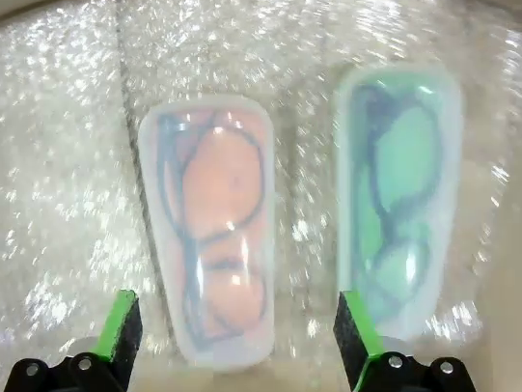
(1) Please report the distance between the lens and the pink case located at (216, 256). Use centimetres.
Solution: 19.6 centimetres.
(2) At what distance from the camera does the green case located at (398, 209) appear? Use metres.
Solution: 0.160 metres.
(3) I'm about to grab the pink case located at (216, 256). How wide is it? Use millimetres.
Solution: 66 millimetres.
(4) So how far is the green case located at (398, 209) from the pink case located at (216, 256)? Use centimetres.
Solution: 10.2 centimetres.
